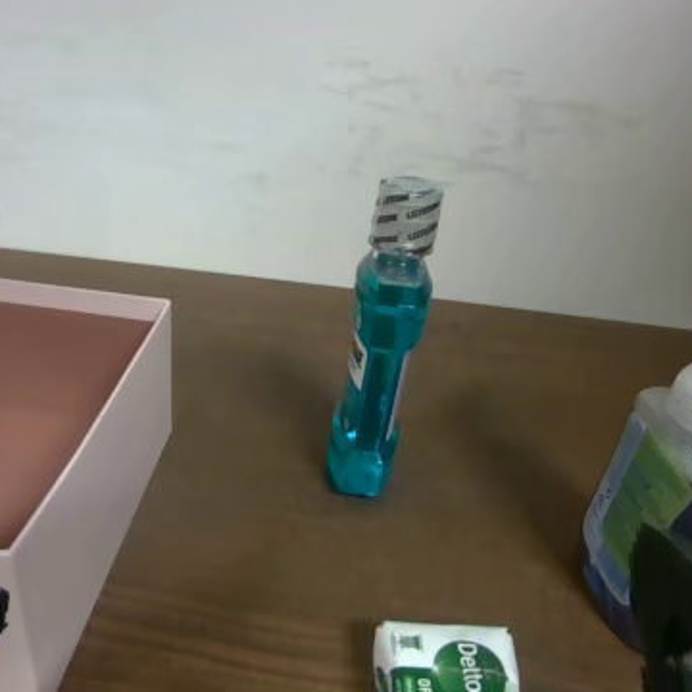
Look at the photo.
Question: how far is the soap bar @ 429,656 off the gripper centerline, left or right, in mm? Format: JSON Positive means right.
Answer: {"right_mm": 57}

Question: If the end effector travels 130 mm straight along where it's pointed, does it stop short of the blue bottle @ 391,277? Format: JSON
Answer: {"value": true}

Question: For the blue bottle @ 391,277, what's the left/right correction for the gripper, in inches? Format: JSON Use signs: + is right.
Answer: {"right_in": 2.0}

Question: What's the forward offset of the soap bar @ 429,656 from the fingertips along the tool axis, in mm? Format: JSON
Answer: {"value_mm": 97}

